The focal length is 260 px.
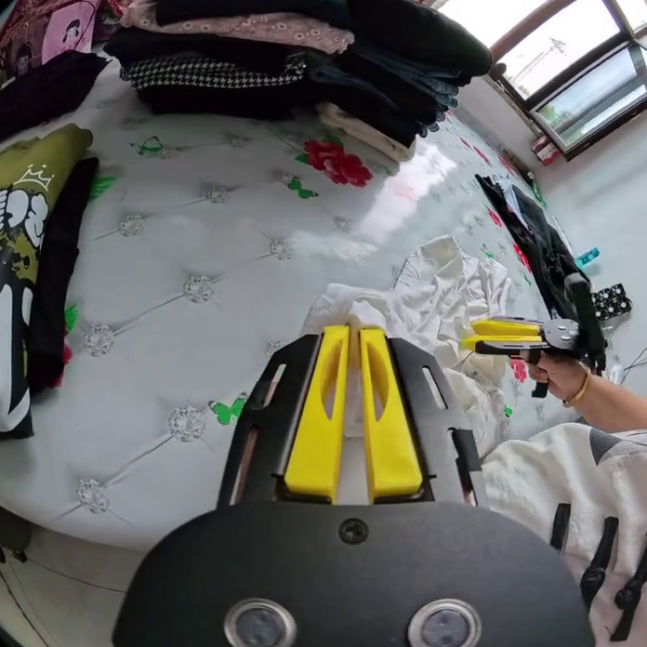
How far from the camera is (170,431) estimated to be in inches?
10.31

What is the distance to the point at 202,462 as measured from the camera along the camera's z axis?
0.859 ft

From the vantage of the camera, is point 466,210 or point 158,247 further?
point 466,210

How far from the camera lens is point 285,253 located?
423mm

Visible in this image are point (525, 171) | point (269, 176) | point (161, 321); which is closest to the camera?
point (161, 321)

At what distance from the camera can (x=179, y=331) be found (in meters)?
0.314

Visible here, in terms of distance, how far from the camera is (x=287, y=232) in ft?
1.445

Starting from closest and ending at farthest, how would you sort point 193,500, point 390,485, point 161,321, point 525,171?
point 390,485 < point 193,500 < point 161,321 < point 525,171

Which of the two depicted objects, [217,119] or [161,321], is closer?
[161,321]

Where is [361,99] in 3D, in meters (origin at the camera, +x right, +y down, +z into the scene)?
(0.076, -0.574, 0.522)

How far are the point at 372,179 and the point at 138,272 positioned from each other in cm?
57.4

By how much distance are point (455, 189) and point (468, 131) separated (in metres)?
1.404

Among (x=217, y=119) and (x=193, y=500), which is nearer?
(x=193, y=500)

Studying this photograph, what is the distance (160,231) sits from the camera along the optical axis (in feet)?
1.135

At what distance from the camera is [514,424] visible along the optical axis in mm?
497

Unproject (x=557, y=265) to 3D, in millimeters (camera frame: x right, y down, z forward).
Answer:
(1168, -307, 959)

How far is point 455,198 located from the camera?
0.814 metres

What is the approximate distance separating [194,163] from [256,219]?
0.593 ft

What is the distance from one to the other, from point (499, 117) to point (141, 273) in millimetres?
2958

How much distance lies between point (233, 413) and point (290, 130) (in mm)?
649

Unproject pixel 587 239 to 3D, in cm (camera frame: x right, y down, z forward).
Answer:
(251.6, -85.5, 160.9)

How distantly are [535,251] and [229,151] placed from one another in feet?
4.256

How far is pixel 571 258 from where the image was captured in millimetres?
1045
